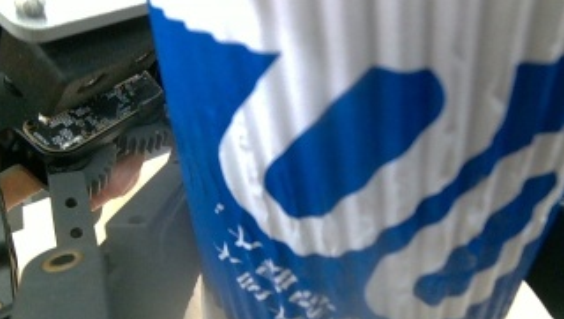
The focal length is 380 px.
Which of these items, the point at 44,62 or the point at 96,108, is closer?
the point at 44,62

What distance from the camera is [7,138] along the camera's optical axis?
12.9 cm

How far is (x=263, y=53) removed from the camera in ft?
0.135

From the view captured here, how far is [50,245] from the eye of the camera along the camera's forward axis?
473mm

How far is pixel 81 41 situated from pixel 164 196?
55 millimetres

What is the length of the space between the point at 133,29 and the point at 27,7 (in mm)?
26

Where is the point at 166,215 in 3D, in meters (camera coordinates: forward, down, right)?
(0.071, 0.010, -0.020)

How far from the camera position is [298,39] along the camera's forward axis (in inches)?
1.55

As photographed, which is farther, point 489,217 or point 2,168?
point 2,168

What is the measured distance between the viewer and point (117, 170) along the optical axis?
166 mm

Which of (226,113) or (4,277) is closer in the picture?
(226,113)

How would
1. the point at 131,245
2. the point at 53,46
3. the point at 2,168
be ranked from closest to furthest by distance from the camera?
the point at 131,245 < the point at 53,46 < the point at 2,168

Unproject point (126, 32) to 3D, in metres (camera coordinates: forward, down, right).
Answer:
(0.107, -0.035, -0.042)

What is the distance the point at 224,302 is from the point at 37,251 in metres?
0.489

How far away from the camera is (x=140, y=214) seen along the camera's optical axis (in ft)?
0.228

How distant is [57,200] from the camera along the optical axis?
128 mm

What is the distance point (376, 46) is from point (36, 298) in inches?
2.20

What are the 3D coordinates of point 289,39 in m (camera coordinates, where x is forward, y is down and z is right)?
(0.039, -0.012, 0.001)

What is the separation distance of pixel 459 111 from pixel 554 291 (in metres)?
0.056

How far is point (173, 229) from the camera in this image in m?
0.072

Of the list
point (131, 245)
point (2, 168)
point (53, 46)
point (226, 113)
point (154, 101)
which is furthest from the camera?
point (154, 101)

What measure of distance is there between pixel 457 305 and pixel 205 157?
0.149 ft

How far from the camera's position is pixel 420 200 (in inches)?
1.88
